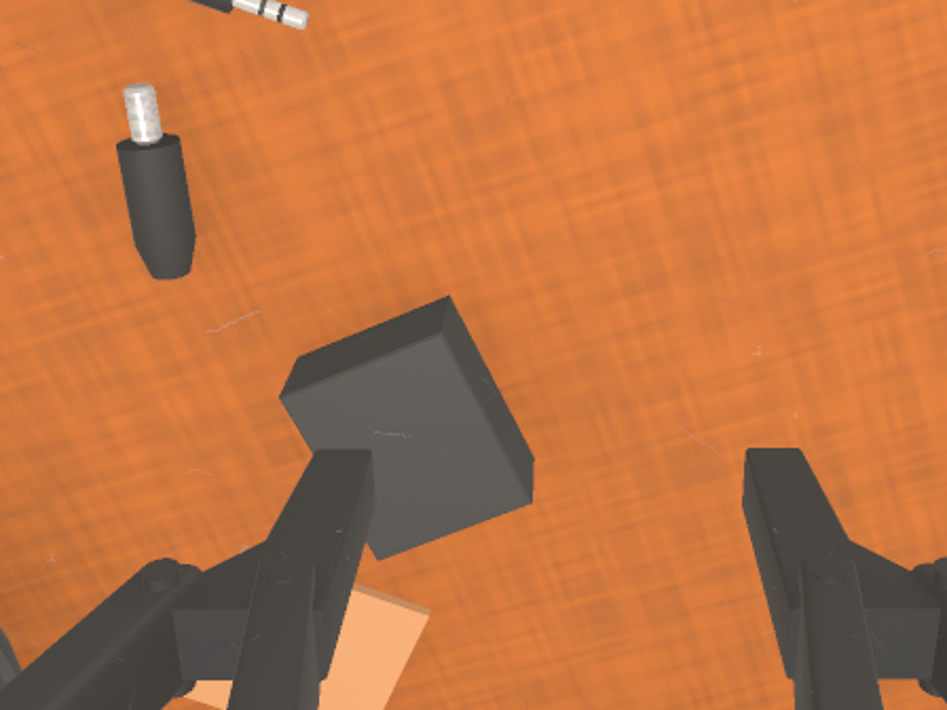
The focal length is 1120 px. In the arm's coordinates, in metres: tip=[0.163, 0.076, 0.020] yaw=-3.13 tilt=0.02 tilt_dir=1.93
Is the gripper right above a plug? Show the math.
Plug: pixel (155, 189)
Going straight down, the gripper lands at: (558, 298)
Offset right in the picture ≈ -0.077 m
Offset up in the picture ≈ 0.028 m
Picture right, in the arm's axes = (cos(yaw), sin(yaw)) = (cos(-3.13), sin(-3.13)) = (-1.000, -0.012)
Picture up, in the arm's axes = (-sin(yaw), cos(yaw)) = (0.012, -1.000)
Move = offset right × picture right + offset up × picture up = -0.077 × (-1.000, -0.012) + 0.028 × (0.012, -1.000) = (0.077, -0.027) m
Target = tip + move = (0.163, 0.076) + (0.077, -0.027) = (0.240, 0.049) m
Distance to move = √(0.077² + (-0.027)²) = 0.082 m
Lined up (within 0.02 m)? 0.082 ≥ 0.02, so no
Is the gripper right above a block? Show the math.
Block: pixel (415, 425)
Going straight down, the gripper lands at: (558, 298)
Offset right in the picture ≈ -0.029 m
Offset up in the picture ≈ -0.020 m
Picture right, in the arm's axes = (cos(yaw), sin(yaw)) = (cos(-3.13), sin(-3.13)) = (-1.000, -0.012)
Picture up, in the arm's axes = (-sin(yaw), cos(yaw)) = (0.012, -1.000)
Move = offset right × picture right + offset up × picture up = -0.029 × (-1.000, -0.012) + (-0.020) × (0.012, -1.000) = (0.029, 0.020) m
Target = tip + move = (0.163, 0.076) + (0.029, 0.020) = (0.192, 0.096) m
Distance to move = √(0.029² + 0.020²) = 0.035 m
Lined up (within 0.02 m)? 0.035 ≥ 0.02, so no
